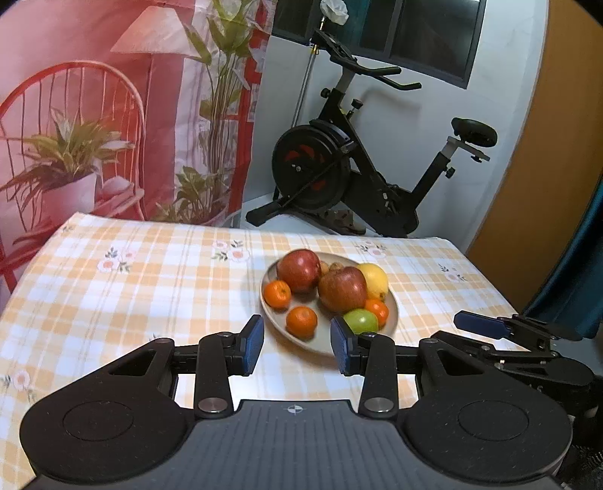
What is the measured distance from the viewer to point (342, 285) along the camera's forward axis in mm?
345

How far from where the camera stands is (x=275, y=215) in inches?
62.72

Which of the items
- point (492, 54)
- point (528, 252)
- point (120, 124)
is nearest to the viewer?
point (120, 124)

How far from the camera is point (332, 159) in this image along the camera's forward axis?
1.306 meters

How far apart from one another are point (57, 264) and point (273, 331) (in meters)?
0.365

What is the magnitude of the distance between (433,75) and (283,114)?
2.937 ft

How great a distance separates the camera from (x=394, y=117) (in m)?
1.323

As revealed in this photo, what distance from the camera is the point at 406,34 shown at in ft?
3.793

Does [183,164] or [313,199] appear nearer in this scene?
[183,164]

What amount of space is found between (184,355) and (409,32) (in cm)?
181.7

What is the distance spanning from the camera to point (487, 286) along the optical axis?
1.711 ft

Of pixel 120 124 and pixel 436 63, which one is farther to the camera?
pixel 436 63

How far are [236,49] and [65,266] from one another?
764 millimetres

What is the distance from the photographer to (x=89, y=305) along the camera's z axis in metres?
0.300

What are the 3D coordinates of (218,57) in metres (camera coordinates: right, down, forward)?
(-0.222, -0.573, 0.649)

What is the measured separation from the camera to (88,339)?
0.262 metres

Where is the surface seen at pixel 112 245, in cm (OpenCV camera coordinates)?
(-31.1, -1.7, 40.8)

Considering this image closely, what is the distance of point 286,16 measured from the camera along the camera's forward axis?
4.016 ft

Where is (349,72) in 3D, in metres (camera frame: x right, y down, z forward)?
(0.254, -0.855, 1.101)

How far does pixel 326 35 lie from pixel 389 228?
1.002m

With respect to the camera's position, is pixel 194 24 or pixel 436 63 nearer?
pixel 194 24

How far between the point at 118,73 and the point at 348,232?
4.364ft

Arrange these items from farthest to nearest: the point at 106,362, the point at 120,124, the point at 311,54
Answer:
1. the point at 311,54
2. the point at 120,124
3. the point at 106,362
